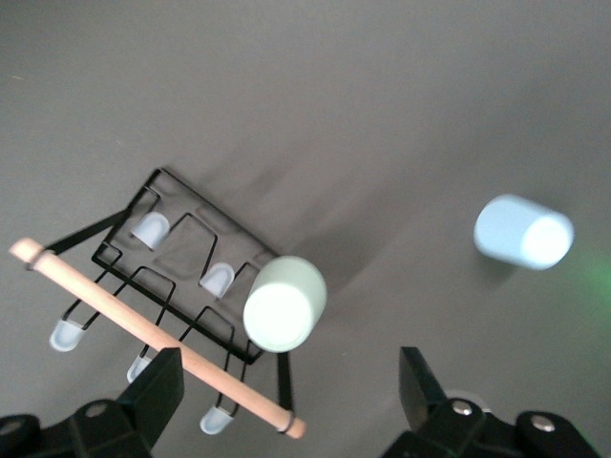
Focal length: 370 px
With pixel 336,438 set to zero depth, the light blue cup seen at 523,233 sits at -115 mm.
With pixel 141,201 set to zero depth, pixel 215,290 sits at -128 mm.
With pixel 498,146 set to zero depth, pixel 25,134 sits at -68 mm.
